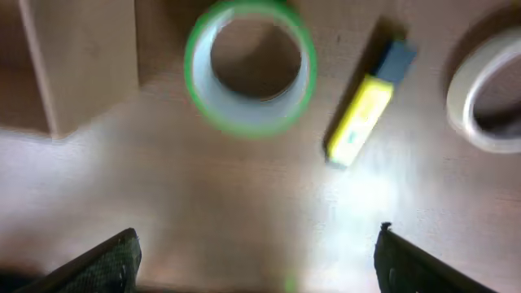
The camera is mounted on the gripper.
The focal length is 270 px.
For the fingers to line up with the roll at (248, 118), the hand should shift 0.9 cm to the left.
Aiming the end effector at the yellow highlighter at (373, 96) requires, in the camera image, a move up.
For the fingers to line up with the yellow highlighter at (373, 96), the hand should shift 9.3 cm to the right.
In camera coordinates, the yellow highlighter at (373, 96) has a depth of 21.5 cm.
